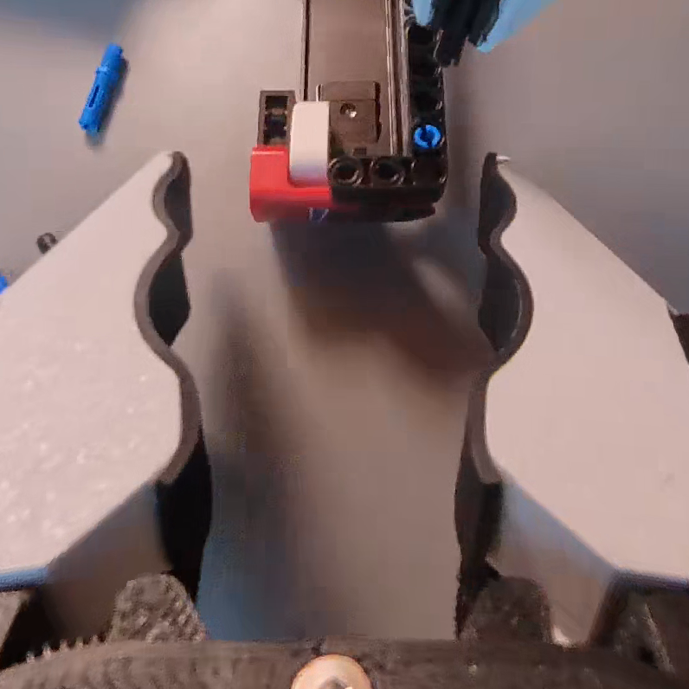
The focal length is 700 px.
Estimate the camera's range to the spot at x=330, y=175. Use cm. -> 13.5
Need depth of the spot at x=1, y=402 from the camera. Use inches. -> 3.2
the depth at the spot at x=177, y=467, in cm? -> 7.4
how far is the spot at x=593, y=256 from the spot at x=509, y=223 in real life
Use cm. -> 1.4
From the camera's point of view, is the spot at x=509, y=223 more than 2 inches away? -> Yes
